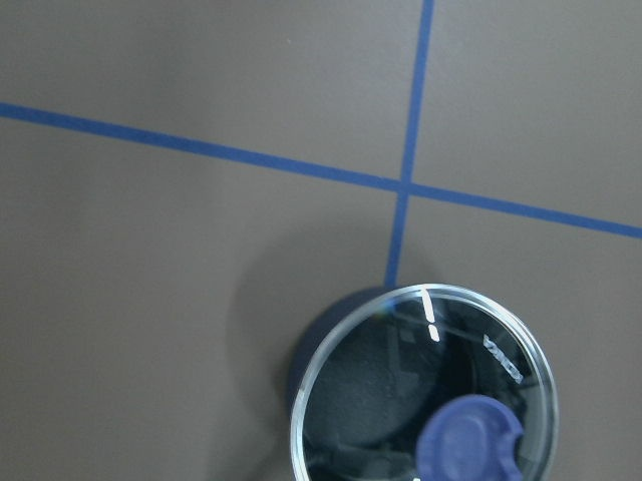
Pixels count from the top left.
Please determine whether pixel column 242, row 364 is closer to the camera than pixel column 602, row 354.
Yes.
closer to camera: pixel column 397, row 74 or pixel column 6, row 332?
Pixel column 6, row 332.
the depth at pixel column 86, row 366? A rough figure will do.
About 33cm.
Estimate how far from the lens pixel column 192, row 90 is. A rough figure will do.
About 35cm.
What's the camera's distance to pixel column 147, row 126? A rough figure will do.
About 34cm.
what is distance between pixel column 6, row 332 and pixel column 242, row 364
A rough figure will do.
About 16cm.
